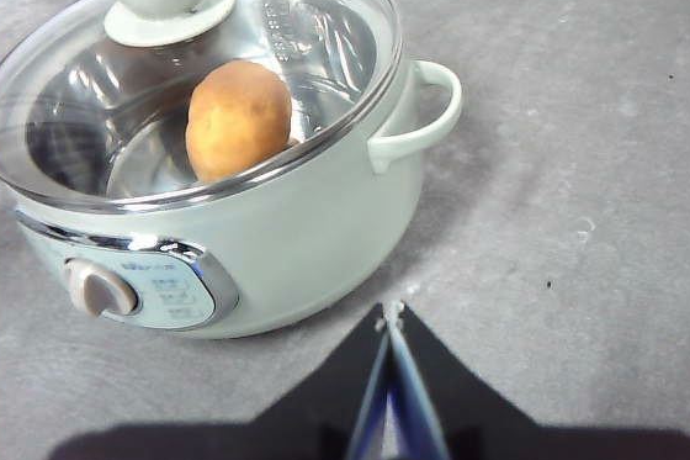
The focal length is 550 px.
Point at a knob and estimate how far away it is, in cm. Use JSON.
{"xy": [97, 290], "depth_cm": 27.6}
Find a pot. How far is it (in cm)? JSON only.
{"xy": [242, 254], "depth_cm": 27.3}
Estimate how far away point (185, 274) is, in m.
0.268
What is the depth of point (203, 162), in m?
0.334
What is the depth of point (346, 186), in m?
0.283
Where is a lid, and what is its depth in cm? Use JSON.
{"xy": [89, 106], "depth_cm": 37.5}
